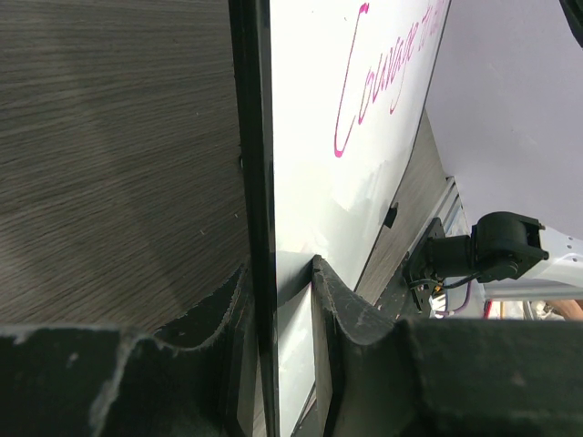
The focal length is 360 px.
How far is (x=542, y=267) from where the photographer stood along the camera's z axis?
0.463 m

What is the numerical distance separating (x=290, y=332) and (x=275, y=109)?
0.100 metres

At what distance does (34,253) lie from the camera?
0.540 ft

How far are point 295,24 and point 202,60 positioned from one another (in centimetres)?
21.2

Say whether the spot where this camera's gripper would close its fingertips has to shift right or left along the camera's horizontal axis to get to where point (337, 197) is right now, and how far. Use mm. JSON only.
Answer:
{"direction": "right", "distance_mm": 24}

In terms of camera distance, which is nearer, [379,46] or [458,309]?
[379,46]

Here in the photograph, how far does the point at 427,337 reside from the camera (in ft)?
0.109

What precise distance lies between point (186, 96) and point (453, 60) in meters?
0.637

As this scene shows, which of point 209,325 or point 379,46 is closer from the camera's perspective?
point 209,325

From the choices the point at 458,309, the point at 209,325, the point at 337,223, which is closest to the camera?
the point at 209,325

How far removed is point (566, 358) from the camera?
32 mm

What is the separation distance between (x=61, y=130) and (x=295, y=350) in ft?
0.535

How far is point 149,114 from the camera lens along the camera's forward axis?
8.87 inches

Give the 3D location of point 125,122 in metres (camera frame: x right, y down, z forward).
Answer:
(-0.099, -0.058, 0.211)

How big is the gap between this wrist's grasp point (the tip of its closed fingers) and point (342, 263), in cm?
8.3

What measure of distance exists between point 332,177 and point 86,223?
0.131 metres

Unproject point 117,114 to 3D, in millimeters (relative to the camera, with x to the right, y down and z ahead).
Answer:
(-103, -62, 208)

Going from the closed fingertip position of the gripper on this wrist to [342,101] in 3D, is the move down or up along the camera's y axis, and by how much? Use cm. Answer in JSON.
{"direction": "up", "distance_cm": 6.2}

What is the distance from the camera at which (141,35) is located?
0.229m

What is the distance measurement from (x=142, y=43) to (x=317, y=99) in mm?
178

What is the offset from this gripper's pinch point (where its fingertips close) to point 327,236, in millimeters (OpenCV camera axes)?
(20, -11, 19)

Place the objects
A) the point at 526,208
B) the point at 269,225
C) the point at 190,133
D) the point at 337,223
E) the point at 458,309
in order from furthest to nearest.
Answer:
the point at 526,208 > the point at 458,309 > the point at 190,133 > the point at 337,223 > the point at 269,225

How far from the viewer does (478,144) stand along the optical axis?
2.407ft

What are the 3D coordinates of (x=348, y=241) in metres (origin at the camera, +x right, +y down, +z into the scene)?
(0.035, 0.013, 0.224)

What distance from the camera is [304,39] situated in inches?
3.50

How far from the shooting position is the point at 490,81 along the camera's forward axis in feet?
2.232

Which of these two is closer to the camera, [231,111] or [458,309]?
[231,111]
